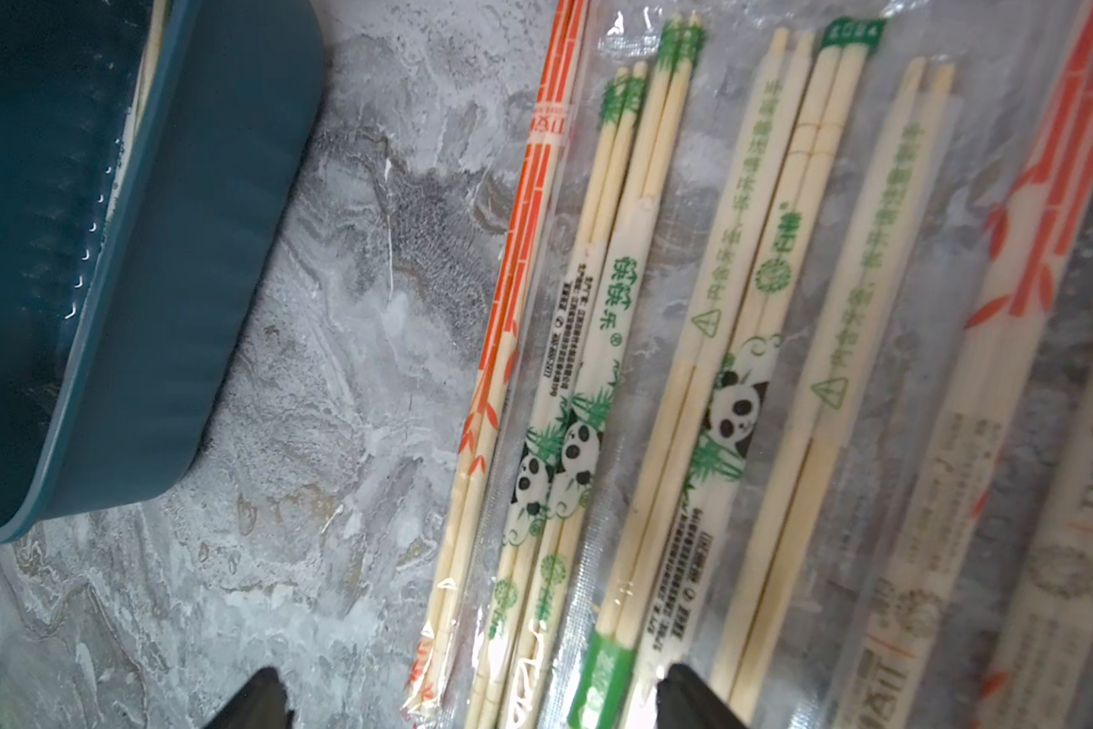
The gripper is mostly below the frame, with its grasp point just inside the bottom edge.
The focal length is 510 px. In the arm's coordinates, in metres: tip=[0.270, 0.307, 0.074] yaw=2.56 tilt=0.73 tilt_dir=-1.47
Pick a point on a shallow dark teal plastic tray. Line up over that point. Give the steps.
Shallow dark teal plastic tray: pixel (47, 360)
Going straight down, the gripper lands at: (584, 611)
Error right in the image ~ -0.303 m
Error up in the image ~ 0.088 m
Image right, in the arm's axes = (cos(yaw), sin(yaw)) = (cos(2.56), sin(2.56)) = (-0.836, 0.549)
Image up, in the arm's axes = (-sin(yaw), cos(yaw)) = (-0.549, -0.836)
Move = error right * image right + error up * image up = -0.303 * (-0.836, 0.549) + 0.088 * (-0.549, -0.836) = (0.205, -0.240) m
Goal = tip + move = (0.270, 0.307) + (0.205, -0.240) = (0.475, 0.067) m
Distance to move = sqrt(0.205**2 + (-0.240)**2) = 0.316 m
Lined up before the move (within 0.02 m)? 0.316 >= 0.02, so no
